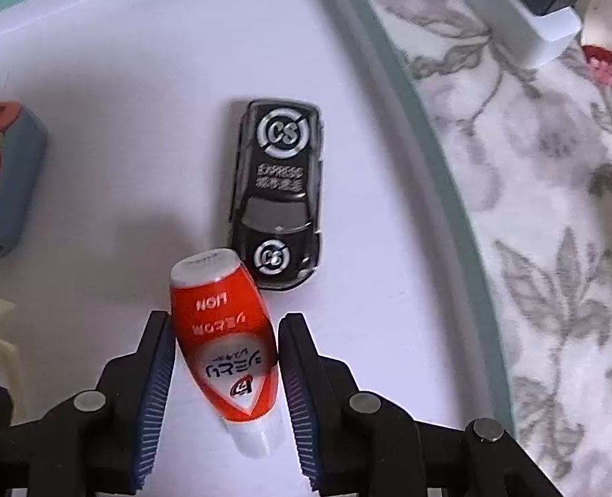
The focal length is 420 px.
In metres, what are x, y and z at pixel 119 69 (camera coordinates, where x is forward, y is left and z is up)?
(0.173, 0.087, 0.086)

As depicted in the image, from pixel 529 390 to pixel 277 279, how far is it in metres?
0.128

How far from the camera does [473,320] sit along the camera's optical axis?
152 mm

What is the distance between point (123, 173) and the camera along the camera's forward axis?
0.163 m

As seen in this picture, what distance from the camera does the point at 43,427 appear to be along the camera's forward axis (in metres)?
0.064

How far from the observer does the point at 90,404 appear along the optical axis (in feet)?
0.238

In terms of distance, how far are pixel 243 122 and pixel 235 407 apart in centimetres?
10.2

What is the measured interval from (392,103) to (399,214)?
4.8 cm

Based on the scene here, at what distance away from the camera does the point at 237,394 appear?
119 millimetres

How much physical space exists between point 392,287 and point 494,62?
0.139 m

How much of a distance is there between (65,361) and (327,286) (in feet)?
0.361

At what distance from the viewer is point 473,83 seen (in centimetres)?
19.3

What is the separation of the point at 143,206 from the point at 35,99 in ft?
0.286

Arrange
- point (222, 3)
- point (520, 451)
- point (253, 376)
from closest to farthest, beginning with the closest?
point (520, 451) → point (253, 376) → point (222, 3)

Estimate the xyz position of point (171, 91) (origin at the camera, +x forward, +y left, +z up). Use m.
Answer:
(0.173, 0.059, 0.071)

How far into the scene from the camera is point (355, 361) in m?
0.158

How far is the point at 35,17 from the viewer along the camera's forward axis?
174 millimetres

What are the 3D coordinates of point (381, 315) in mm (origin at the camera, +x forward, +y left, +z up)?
(163, -30, -26)

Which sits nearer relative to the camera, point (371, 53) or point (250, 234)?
point (250, 234)

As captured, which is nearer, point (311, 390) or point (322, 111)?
point (311, 390)

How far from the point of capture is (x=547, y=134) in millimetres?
193

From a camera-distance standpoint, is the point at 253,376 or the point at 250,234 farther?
the point at 250,234

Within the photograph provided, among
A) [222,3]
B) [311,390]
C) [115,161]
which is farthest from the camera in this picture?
[222,3]
